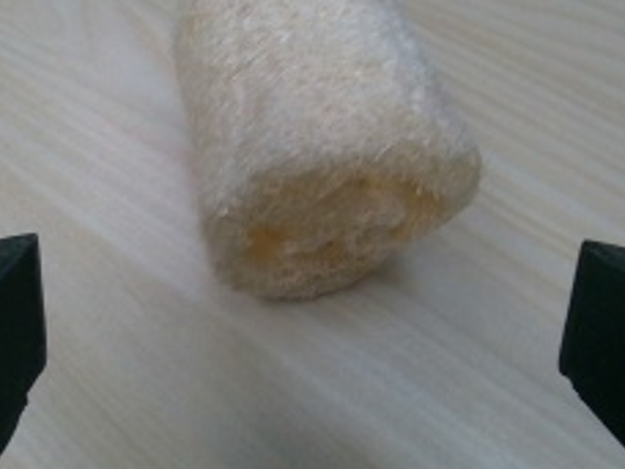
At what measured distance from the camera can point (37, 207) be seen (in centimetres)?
16.4

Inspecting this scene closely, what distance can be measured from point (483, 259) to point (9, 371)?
134 millimetres

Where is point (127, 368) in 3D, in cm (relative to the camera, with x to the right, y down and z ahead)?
(-4.7, 3.4, 14.7)

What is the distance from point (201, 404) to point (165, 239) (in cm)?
4.7

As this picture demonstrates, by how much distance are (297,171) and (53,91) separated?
0.11m

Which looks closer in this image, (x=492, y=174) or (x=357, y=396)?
(x=357, y=396)

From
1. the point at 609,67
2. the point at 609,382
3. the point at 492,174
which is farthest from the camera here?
the point at 609,67

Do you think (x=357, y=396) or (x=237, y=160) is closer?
(x=237, y=160)

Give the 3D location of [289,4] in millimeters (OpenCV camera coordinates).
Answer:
(-5, -51, 130)

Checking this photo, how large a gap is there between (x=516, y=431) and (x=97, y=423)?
0.10 meters

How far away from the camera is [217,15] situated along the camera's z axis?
0.451ft

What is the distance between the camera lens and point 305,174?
112mm

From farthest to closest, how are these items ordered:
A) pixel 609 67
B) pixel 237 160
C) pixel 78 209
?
pixel 609 67
pixel 78 209
pixel 237 160

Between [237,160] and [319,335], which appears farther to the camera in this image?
[319,335]

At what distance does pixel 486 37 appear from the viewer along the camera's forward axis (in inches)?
8.75

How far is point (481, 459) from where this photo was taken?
14.9cm

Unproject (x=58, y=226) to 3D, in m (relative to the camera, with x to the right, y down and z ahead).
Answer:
(-0.072, -0.002, 0.163)

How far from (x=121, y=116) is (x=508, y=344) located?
5.14 inches

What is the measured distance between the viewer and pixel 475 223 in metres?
0.18

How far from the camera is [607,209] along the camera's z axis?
19.1cm

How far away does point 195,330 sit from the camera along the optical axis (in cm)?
15.4

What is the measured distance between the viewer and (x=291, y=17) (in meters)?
0.13
